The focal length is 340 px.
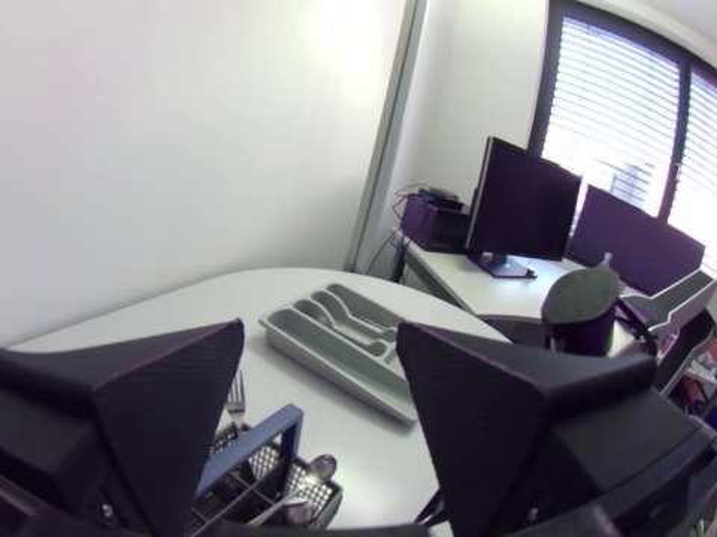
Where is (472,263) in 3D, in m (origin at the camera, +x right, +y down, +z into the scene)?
(0.524, -0.018, 1.492)

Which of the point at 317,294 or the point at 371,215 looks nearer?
the point at 317,294

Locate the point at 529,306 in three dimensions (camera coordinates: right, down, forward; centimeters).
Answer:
(65.8, 15.4, 118.1)

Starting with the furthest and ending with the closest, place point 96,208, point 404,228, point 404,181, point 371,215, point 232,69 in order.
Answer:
point 404,181, point 404,228, point 371,215, point 232,69, point 96,208

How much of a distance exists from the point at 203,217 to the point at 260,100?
1.085 ft

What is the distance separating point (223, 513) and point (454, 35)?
253.9cm

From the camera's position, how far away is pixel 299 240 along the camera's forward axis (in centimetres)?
117.0

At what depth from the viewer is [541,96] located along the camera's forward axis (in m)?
1.868

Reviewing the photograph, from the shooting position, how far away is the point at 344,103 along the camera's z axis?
3.519 feet

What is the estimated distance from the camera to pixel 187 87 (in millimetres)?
561

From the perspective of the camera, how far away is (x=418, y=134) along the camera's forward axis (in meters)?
1.840

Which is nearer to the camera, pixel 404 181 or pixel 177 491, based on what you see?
pixel 177 491

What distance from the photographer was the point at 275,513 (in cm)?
26.6

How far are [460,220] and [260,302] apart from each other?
0.995 metres

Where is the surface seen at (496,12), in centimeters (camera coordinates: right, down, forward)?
(100.8, -169.4, 167.7)

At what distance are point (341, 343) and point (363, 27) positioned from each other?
3.441ft

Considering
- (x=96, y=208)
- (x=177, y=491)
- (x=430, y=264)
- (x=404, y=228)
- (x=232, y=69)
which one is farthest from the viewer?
(x=404, y=228)

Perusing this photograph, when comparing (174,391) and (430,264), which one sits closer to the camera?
(174,391)

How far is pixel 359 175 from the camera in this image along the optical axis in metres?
1.366

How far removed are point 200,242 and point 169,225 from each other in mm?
114

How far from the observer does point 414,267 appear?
149.9cm

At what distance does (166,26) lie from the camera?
0.447m

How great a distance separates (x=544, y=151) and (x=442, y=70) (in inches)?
34.98
